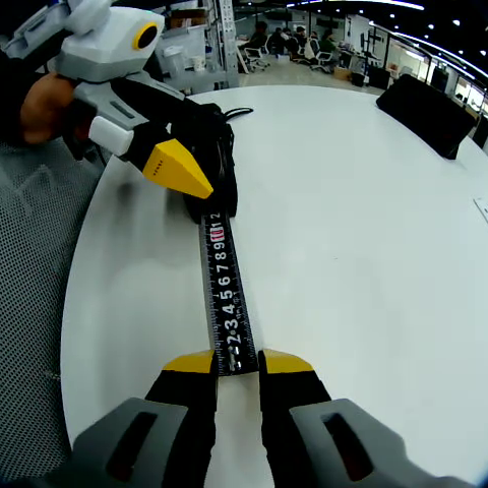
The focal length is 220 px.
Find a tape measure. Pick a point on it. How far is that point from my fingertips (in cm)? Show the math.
Where the fingertips would meet: pixel (238, 348), depth ≈ 12.5 cm
Tape measure: pixel (229, 322), depth ≈ 12.4 cm
Forward = object depth - fingertip depth = 12.4 - 12.5 = -0.1 cm
Right of the fingertips ≈ -0.6 cm
Down from the fingertips ≈ -1.8 cm
Straight-line distance = √(forward² + right² + down²) = √((-0.1)² + (-0.6)² + (-1.8)²) = 1.9 cm
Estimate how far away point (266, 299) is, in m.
0.146
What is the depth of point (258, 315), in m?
0.140
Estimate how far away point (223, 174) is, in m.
0.151
